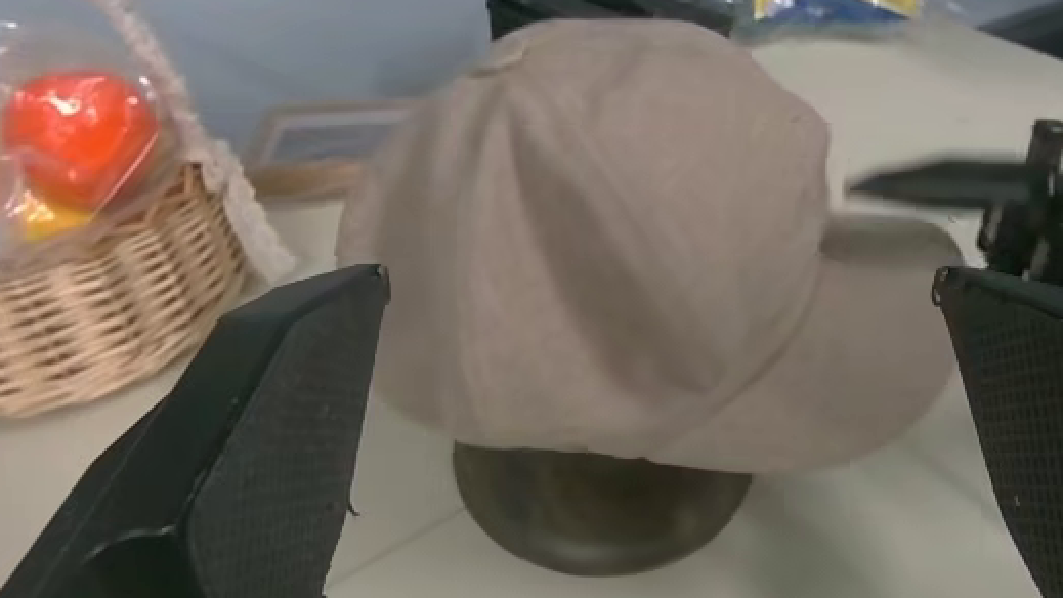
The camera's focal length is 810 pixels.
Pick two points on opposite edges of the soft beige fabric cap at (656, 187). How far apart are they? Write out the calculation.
Actual span ≈ 16.0 cm
Endpoints: (630, 456), (673, 24)
Span in pixels = √((673 - 630)² + (456 - 24)²) = 434 px
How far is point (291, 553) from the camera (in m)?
0.073
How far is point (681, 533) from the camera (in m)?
0.380
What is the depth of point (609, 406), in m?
0.268
